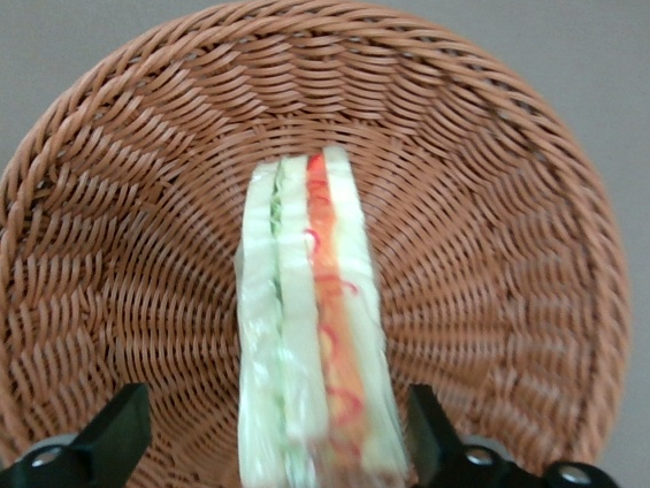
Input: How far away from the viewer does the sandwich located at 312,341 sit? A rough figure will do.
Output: Around 14 centimeters.
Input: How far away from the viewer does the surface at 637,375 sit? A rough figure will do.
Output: Around 26 centimeters.
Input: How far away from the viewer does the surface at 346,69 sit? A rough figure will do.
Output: Around 20 centimeters.
